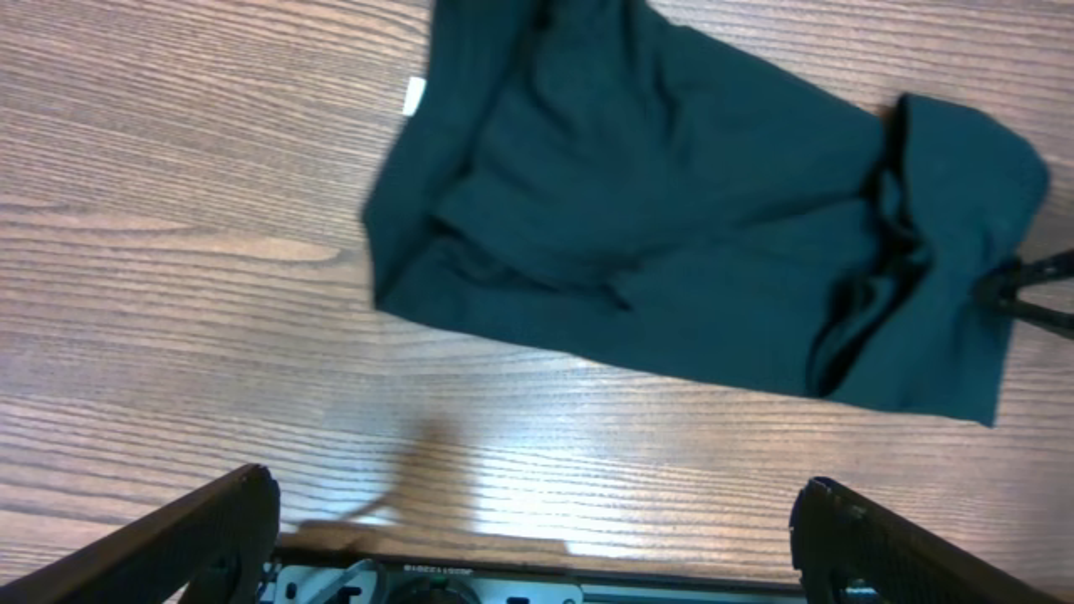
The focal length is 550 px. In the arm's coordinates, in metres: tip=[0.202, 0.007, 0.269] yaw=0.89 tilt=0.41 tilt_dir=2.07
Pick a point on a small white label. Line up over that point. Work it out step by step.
Small white label: at (415, 89)
Going straight down, the gripper lands at: (469, 321)
Gap right in the picture ≈ -0.035 m
Gap up in the picture ≈ 0.152 m
Picture right, in the arm's axes = (cos(yaw), sin(yaw)) = (cos(0.89), sin(0.89)) = (0.629, 0.777)
Picture up, in the arm's axes = (-sin(yaw), cos(yaw)) = (-0.777, 0.629)
Move = gap right * picture right + gap up * picture up = -0.035 * (0.629, 0.777) + 0.152 * (-0.777, 0.629) = (-0.140, 0.068) m
Target = tip + move = (0.202, 0.007) + (-0.140, 0.068) = (0.062, 0.075) m
Length of the move = sqrt((-0.140)^2 + 0.068^2) = 0.156 m
Lined up before the move (within 0.02 m)? 0.156 >= 0.02, so no
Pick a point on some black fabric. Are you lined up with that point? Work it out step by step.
Black fabric: at (646, 210)
Going straight down, the gripper lands at: (469, 321)
Gap right in the picture ≈ 0.118 m
Gap up in the picture ≈ 0.076 m
Picture right, in the arm's axes = (cos(yaw), sin(yaw)) = (cos(0.89), sin(0.89)) = (0.629, 0.777)
Picture up, in the arm's axes = (-sin(yaw), cos(yaw)) = (-0.777, 0.629)
Move = gap right * picture right + gap up * picture up = 0.118 * (0.629, 0.777) + 0.076 * (-0.777, 0.629) = (0.015, 0.139) m
Target = tip + move = (0.202, 0.007) + (0.015, 0.139) = (0.217, 0.146) m
Length of the move = sqrt(0.015^2 + 0.139^2) = 0.140 m
Lined up (within 0.02 m)? 0.140 >= 0.02, so no
